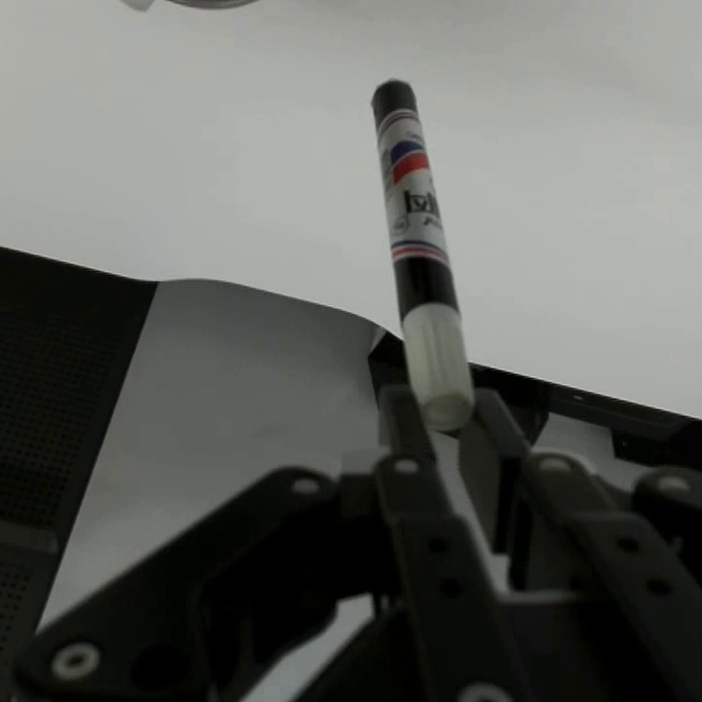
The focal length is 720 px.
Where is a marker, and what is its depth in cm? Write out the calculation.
Location: (418, 214)
Endpoints: (392, 261), (447, 252)
Span in pixels = sqrt((447 - 392)^2 + (261 - 252)^2) = 56 px
Physical span: about 1.4 cm
Distance from the camera = focal length * physical span / span in pixels = 720 * 1.4 / 56 = 18.0 cm
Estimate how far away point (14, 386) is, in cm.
85.4
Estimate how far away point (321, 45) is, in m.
0.404
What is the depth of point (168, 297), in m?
0.986
